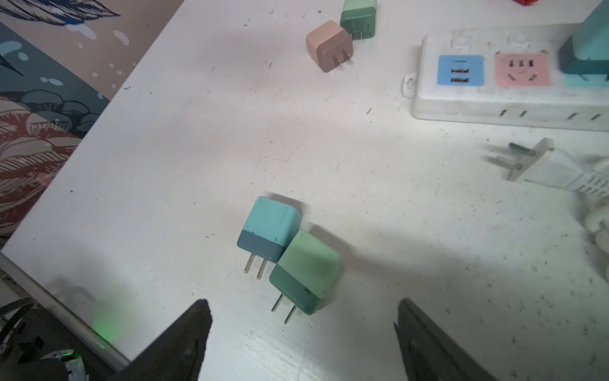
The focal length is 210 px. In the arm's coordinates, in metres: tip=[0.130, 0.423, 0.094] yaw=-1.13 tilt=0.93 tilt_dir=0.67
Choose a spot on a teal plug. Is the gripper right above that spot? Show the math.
Teal plug: pixel (271, 225)
Where the gripper would land: (333, 300)
Error right in the picture ≈ -0.043 m
Error up in the picture ≈ 0.054 m
Picture right, in the arm's axes = (cos(yaw), sin(yaw)) = (cos(-1.13), sin(-1.13)) = (0.427, -0.904)
Picture up, in the arm's axes = (-sin(yaw), cos(yaw)) = (0.904, 0.427)
Move = error right × picture right + error up × picture up = -0.043 × (0.427, -0.904) + 0.054 × (0.904, 0.427) = (0.030, 0.062) m
New position = tip + move = (0.130, 0.423) + (0.030, 0.062) = (0.160, 0.485) m
Length of the move = √(0.030² + 0.062²) = 0.069 m
Lined up (within 0.02 m)? 0.069 ≥ 0.02, so no
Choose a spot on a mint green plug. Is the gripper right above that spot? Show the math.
Mint green plug: pixel (358, 16)
Where the gripper would land: (333, 300)
Error right in the picture ≈ 0.054 m
Error up in the picture ≈ 0.280 m
Picture right, in the arm's axes = (cos(yaw), sin(yaw)) = (cos(-1.13), sin(-1.13)) = (0.427, -0.904)
Picture up, in the arm's axes = (-sin(yaw), cos(yaw)) = (0.904, 0.427)
Move = error right × picture right + error up × picture up = 0.054 × (0.427, -0.904) + 0.280 × (0.904, 0.427) = (0.276, 0.071) m
New position = tip + move = (0.130, 0.423) + (0.276, 0.071) = (0.406, 0.494) m
Length of the move = √(0.276² + 0.071²) = 0.285 m
Lined up (within 0.02 m)? 0.285 ≥ 0.02, so no
